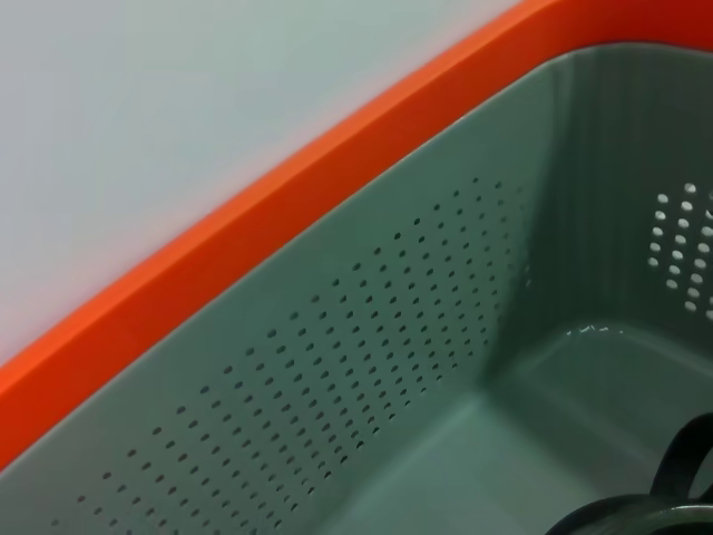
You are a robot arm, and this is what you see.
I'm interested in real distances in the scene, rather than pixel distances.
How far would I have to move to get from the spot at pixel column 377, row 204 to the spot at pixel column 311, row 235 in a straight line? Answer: The spot at pixel column 377, row 204 and the spot at pixel column 311, row 235 are 1.1 in apart.
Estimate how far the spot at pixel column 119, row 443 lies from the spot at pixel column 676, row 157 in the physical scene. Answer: The spot at pixel column 119, row 443 lies at a distance from the spot at pixel column 676, row 157 of about 9.0 in.
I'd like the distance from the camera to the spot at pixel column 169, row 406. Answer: The spot at pixel column 169, row 406 appears at a camera distance of 8.8 in.
